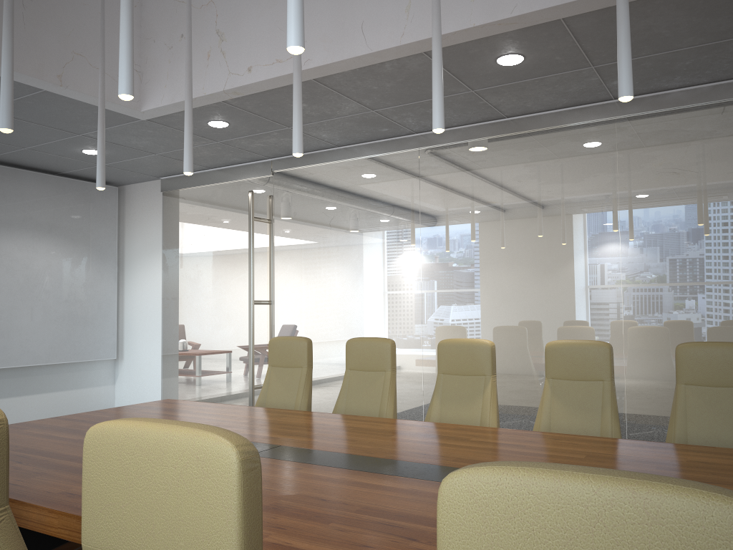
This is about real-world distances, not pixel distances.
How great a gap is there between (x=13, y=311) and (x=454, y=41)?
20.8 feet

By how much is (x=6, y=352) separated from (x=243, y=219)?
3.29 m

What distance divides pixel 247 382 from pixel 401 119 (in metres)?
3.80

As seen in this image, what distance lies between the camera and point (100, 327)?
349 inches

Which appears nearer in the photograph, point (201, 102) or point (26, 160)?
point (201, 102)

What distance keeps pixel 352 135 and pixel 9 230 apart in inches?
175

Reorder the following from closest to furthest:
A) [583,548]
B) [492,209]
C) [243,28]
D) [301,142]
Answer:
[583,548] → [301,142] → [243,28] → [492,209]

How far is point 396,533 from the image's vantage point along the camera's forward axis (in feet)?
6.73

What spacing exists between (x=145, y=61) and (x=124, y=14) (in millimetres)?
3148

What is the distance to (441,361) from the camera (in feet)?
15.3

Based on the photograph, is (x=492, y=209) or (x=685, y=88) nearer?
(x=685, y=88)

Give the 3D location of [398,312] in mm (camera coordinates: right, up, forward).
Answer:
(345, -407, 6870)

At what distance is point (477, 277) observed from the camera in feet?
21.1

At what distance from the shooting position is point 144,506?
47.4 inches

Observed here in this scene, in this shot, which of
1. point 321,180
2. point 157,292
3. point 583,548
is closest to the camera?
point 583,548

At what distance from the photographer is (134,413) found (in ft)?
15.0

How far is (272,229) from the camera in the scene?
7.82 m

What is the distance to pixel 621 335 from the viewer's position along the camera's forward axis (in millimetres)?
5693

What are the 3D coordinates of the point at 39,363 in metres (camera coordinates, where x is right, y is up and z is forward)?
(-4.16, -1.13, 8.09)

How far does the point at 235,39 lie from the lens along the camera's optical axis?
209 inches

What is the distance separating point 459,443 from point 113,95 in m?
4.34

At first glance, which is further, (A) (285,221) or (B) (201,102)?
(A) (285,221)

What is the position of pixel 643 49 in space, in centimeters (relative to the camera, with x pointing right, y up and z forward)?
(203, 165, 465)
